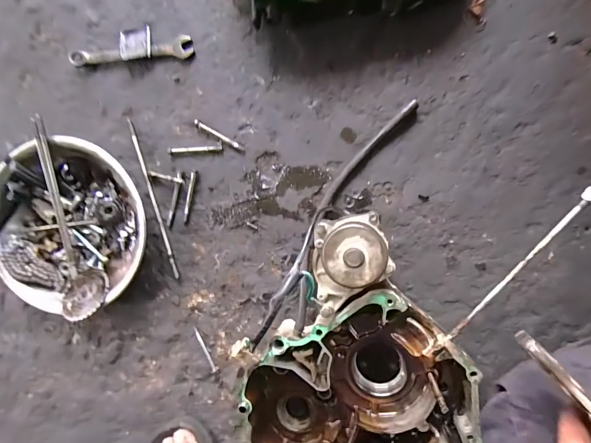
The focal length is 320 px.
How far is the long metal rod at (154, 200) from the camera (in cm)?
40.0
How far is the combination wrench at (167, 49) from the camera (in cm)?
39.1
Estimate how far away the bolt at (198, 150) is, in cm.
38.6
